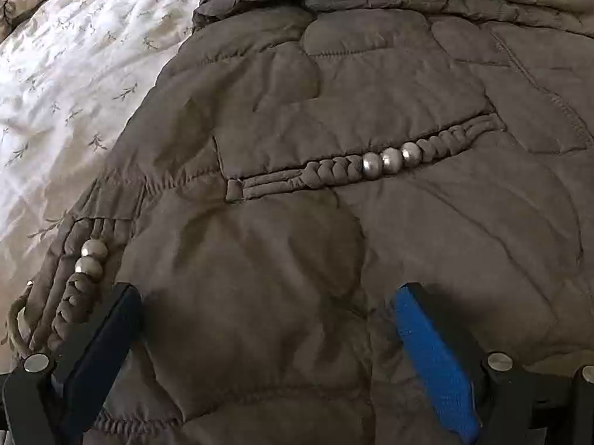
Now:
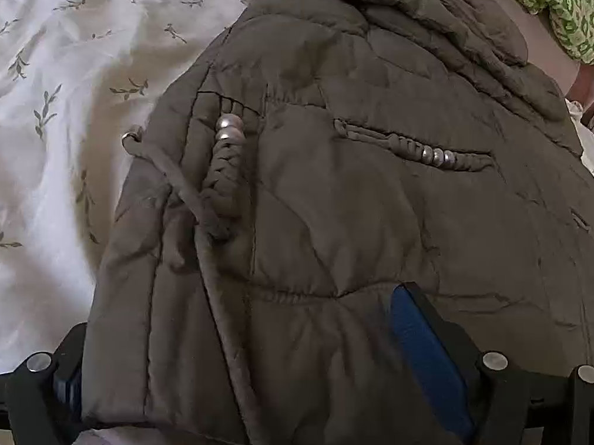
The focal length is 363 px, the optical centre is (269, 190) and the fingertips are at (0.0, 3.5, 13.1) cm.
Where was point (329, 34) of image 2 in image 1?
[232, 66]
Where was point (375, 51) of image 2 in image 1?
[306, 51]
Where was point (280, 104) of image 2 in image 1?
[157, 195]
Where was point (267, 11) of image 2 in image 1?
[169, 75]
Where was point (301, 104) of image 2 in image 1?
[182, 183]
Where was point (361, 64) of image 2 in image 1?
[275, 83]
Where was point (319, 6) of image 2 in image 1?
[232, 33]
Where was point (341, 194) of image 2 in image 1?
[182, 299]
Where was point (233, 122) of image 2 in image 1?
[90, 250]
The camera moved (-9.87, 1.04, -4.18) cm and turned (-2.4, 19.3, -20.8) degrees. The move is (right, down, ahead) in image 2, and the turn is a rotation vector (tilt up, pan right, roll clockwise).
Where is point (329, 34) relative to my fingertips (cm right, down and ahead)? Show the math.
In image 1: (232, 66)
Lens distortion: large, but it mostly cancels out here
Without the rotation = (232, 66) rotated by (2.4, -19.3, 20.8) degrees = (157, 10)
Disparity in x = 157 - 329 = -172 px
Pixels from centre = 157 - 269 = -112 px
Depth = (focal length · move right - pixels from centre · move ahead) / disparity = (363 · (-9.87) - (-112) · (-4.18)) / (-172) = (-3582.81 - 468.16) / (-172) = -4050.97 / (-172) = 23.6 cm
Right of the camera ≈ 4.2 cm
Down from the camera ≈ -10.9 cm
Offset = (right, down, depth) - fingertips = (4.2, -10.9, 23.6) - (0.0, 3.5, 13.1) = (4.2, -14.4, 10.5) cm
Between the fingers? no
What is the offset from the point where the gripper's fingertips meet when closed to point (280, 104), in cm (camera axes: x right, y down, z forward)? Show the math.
In image 1: (157, 195)
Lens distortion: small
Without the rotation = (157, 195) rotated by (2.4, -19.3, 20.8) degrees = (14, 107)
Disparity in x = 14 - 280 = -266 px
Pixels from centre = 14 - 269 = -255 px
Depth = (focal length · move right - pixels from centre · move ahead) / disparity = (363 · (-9.87) - (-255) · (-4.18)) / (-266) = (-3582.81 - 1065.9) / (-266) = -4648.71 / (-266) = 17.5 cm
Right of the camera = (x - centre x) · depth / focal length = (280 - 269) · 17.5 / 363 = 0.5 cm
Down from the camera = (y - centre y) · depth / focal length = (104 - 190) · 17.5 / 363 = -4.1 cm
Offset = (right, down, depth) - fingertips = (0.5, -4.1, 17.5) - (0.0, 3.5, 13.1) = (0.5, -7.6, 4.4) cm
Between the fingers? no
